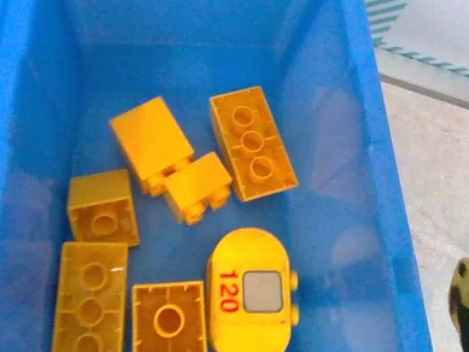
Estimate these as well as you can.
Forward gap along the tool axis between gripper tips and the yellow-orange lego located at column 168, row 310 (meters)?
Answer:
0.085 meters
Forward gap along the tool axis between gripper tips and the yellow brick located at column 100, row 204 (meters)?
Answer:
0.129 meters
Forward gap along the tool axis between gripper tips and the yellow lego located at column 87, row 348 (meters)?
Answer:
0.076 meters
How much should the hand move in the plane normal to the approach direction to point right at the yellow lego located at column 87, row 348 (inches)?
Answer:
2.3 inches to the left and 4.8 inches down
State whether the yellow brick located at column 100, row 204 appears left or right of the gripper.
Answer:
left
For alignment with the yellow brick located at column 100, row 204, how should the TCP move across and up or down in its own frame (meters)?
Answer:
0.058 meters to the left and 0.081 meters down
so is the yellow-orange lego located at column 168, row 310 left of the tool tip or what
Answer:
yes
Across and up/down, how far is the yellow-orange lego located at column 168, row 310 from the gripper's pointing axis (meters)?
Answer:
0.021 meters to the left and 0.107 meters down
